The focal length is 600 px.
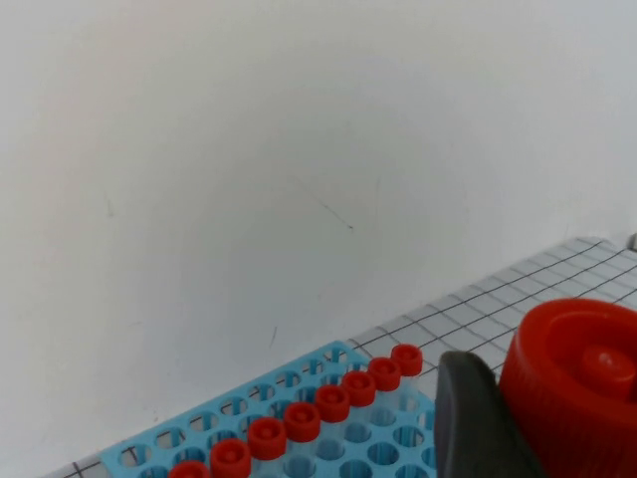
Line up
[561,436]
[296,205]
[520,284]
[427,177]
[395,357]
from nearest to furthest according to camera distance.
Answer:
[561,436] → [395,357] → [296,205] → [427,177] → [520,284]

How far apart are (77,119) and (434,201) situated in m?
0.437

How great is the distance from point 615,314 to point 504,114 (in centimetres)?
71.5

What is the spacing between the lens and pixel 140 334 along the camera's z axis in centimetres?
57.8

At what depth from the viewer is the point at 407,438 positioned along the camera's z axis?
1.722ft

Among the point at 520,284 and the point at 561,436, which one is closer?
the point at 561,436

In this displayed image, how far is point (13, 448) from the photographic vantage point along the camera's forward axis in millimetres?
548

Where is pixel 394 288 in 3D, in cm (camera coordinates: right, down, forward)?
(9.4, 5.5, 77.0)

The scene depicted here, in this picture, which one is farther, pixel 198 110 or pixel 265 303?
pixel 265 303

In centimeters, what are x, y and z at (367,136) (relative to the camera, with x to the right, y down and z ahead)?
(5.1, -11.7, 65.5)

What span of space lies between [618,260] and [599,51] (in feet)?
1.038

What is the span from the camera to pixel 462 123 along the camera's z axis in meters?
0.740

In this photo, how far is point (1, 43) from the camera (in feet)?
1.399

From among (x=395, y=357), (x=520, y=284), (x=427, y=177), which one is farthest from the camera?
(x=520, y=284)

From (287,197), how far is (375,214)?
0.130 meters

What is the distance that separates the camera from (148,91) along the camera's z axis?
0.503 m

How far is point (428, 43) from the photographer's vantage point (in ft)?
2.169

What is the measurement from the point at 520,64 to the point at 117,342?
0.577m

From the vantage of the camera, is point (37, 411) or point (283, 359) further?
point (283, 359)

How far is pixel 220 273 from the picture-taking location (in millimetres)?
605

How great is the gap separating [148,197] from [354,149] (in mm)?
229

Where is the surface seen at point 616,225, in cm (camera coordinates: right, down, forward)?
(52.4, -3.5, 108.3)

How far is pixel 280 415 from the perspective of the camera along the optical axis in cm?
54.3
